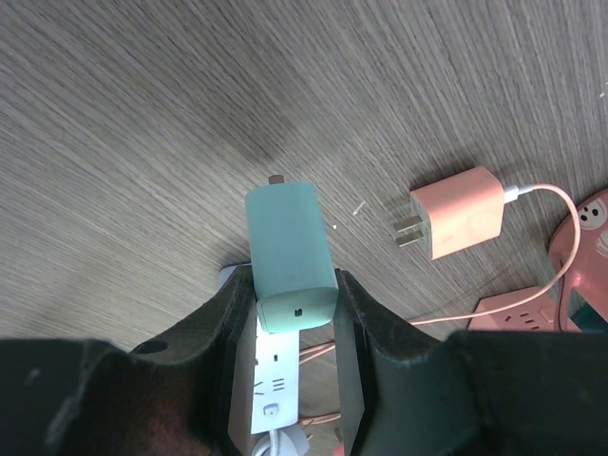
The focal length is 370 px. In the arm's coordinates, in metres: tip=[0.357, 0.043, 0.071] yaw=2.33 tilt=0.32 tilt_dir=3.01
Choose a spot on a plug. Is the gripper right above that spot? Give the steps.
Plug: at (459, 209)
Spot straight below the gripper: (296, 275)
Error right in the image ≈ 0.095 m
Error up in the image ≈ -0.006 m, ignoring height (the point only appears above the landing spot because of the viewpoint)
Image right, in the arm's axes = (cos(yaw), sin(yaw)) = (cos(2.33), sin(2.33)) = (-0.688, 0.725)
Image up, in the arm's axes = (-sin(yaw), cos(yaw)) = (-0.725, -0.688)
Move = error right × image right + error up × image up = 0.095 × (-0.688, 0.725) + (-0.006) × (-0.725, -0.688) = (-0.061, 0.073) m
Target = tip + move = (0.357, 0.043) + (-0.061, 0.073) = (0.296, 0.116) m
Length of the move = √((-0.061)² + 0.073²) = 0.095 m
Lined up (within 0.02 m)? 0.095 ≥ 0.02, so no
